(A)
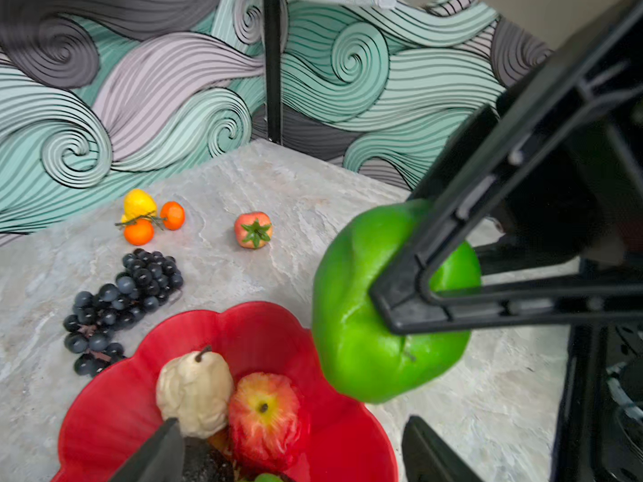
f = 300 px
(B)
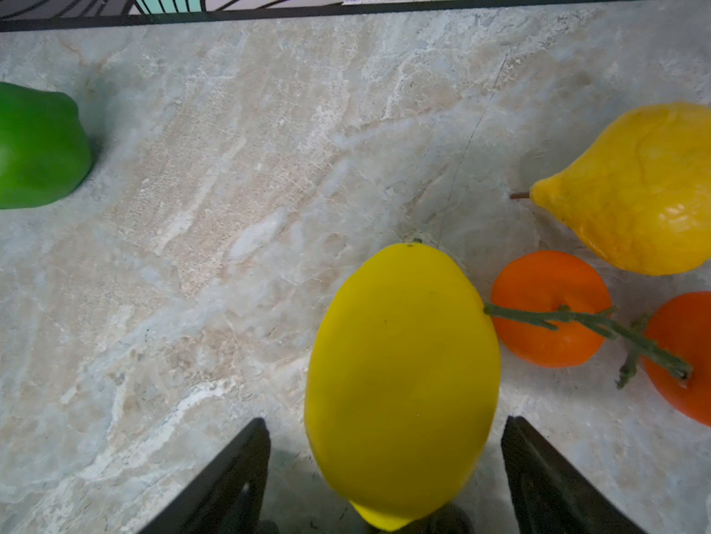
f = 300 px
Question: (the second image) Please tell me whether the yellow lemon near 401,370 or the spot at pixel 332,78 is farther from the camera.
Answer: spot at pixel 332,78

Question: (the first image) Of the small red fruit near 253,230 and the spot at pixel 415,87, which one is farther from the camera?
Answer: spot at pixel 415,87

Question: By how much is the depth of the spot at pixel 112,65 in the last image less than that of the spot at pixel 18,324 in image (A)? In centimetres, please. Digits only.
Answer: 11.7

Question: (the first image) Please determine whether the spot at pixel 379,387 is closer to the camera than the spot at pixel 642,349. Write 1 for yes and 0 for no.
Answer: 1

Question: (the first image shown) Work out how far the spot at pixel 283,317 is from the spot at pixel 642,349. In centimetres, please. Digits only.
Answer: 40.0

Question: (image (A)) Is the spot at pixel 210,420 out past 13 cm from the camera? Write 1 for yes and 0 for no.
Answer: 1

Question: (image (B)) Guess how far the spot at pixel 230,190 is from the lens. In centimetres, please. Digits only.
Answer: 17.8

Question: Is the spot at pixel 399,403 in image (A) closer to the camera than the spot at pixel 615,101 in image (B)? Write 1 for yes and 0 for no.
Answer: 0

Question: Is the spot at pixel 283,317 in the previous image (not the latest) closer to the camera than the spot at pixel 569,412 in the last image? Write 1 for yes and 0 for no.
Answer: 0

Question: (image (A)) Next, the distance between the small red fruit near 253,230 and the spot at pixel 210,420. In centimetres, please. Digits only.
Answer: 25.9

